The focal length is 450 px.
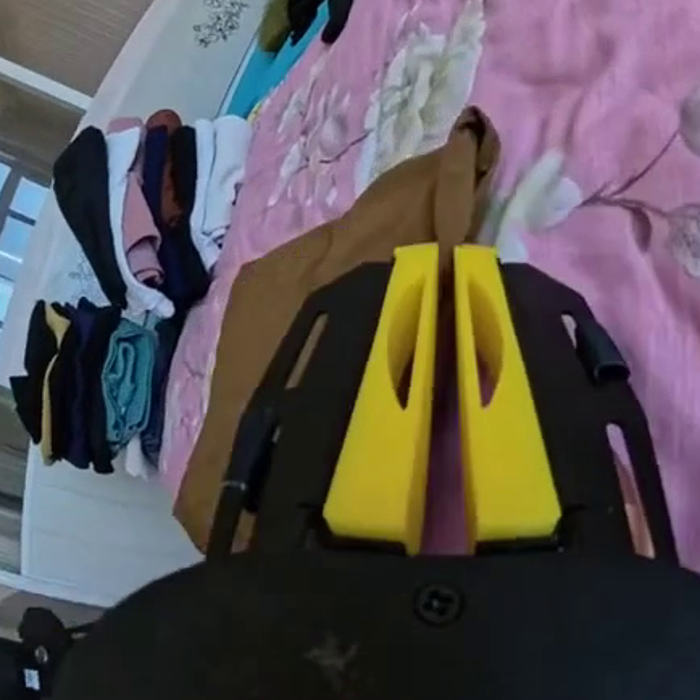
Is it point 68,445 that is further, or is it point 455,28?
point 68,445

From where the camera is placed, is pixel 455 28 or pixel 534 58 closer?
pixel 534 58

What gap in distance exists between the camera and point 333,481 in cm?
7.1

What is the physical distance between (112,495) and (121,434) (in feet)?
2.632

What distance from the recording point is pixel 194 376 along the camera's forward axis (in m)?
0.656

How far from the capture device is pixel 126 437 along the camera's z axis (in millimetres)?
852

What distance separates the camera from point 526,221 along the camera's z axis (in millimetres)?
157

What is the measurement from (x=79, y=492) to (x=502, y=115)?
1.724 meters

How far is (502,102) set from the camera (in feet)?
0.618

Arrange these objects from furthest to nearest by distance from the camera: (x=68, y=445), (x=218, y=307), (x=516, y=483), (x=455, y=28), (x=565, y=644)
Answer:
(x=68, y=445) → (x=218, y=307) → (x=455, y=28) → (x=516, y=483) → (x=565, y=644)

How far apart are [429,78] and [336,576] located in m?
0.299

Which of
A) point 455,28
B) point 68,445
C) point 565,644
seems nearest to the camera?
point 565,644

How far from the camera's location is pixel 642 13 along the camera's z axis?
117 millimetres

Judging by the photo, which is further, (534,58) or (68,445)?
(68,445)

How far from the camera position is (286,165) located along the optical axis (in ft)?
1.756

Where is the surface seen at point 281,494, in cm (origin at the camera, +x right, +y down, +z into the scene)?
(-1.1, 2.3, 7.1)

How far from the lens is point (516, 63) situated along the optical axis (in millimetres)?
183

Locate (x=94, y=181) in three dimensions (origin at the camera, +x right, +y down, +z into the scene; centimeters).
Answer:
(-45.1, -26.0, 68.7)

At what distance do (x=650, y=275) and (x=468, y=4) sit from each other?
24.7cm

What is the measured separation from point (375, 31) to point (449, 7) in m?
0.143

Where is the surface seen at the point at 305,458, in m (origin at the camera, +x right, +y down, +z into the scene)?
(-0.008, 0.018, 0.075)

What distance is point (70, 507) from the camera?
1.419 meters

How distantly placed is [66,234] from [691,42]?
1524 millimetres
